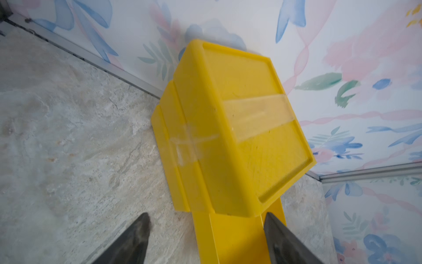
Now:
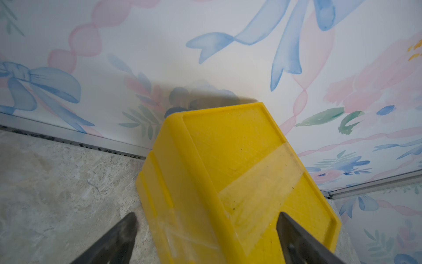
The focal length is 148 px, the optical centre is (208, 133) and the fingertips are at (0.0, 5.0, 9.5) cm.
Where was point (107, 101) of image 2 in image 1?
[132, 30]
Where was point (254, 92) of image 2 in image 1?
[261, 44]
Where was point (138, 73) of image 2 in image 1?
[162, 4]
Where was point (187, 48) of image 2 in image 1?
out of view
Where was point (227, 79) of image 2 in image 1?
[238, 24]
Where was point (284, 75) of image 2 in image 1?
[289, 25]
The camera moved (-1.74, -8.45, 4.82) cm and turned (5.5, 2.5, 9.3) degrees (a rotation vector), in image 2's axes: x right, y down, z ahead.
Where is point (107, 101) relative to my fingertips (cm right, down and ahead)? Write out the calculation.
In image 1: (132, 30)
Lens distortion: small, but non-square pixels can throw off triangulation
Depth by eye ≈ 25.6 cm
Right of the camera ≈ -17.5 cm
Down from the camera ≈ -5.3 cm
Offset = (right, down, depth) - fingertips = (-17.5, -5.3, 25.6) - (0.0, 5.0, 9.5) = (-17.5, -10.3, 16.1) cm
Is that point where the fingertips would close? no
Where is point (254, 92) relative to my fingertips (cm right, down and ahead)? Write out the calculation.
In image 1: (261, 44)
Lens distortion: small, but non-square pixels can throw off triangulation
Depth by eye ≈ 25.5 cm
Right of the camera ≈ 8.0 cm
Down from the camera ≈ -6.8 cm
Offset = (right, down, depth) - fingertips = (8.0, -6.8, 25.5) - (0.0, 5.0, 9.5) = (8.0, -11.8, 16.0) cm
Is that point where the fingertips would close? no
